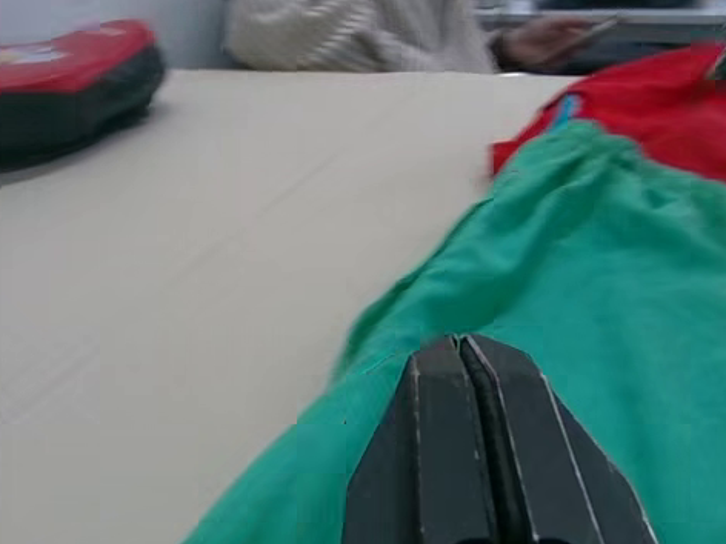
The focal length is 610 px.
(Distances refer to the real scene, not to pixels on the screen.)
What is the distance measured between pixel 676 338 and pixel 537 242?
0.235 feet

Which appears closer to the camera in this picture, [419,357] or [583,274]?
[419,357]

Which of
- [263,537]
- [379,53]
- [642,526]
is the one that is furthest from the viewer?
[379,53]

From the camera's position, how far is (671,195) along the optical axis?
0.285 metres

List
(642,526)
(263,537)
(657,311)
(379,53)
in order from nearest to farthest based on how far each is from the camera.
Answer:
(642,526) → (263,537) → (657,311) → (379,53)

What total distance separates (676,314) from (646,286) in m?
0.021

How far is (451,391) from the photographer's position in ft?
0.241

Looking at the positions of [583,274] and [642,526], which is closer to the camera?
[642,526]

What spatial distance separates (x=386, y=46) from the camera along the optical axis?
882 millimetres

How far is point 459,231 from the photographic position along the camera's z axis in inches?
10.35

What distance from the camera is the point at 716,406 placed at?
171mm

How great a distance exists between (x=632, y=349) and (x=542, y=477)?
160 mm

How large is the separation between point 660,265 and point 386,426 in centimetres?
21.1

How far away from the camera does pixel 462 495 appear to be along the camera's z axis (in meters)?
0.060

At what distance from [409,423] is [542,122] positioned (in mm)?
378

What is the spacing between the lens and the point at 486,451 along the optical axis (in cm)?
6.7

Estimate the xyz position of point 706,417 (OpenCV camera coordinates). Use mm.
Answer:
(100, 42, 168)

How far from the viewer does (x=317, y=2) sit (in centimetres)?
85.4

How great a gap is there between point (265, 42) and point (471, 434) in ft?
2.884

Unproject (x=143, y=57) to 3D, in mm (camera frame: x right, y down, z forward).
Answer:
(-195, -191, 556)

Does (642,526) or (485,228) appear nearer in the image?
(642,526)

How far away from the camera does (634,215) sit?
0.875 feet

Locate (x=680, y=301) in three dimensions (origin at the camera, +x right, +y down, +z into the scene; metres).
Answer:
(0.119, 0.011, 0.220)
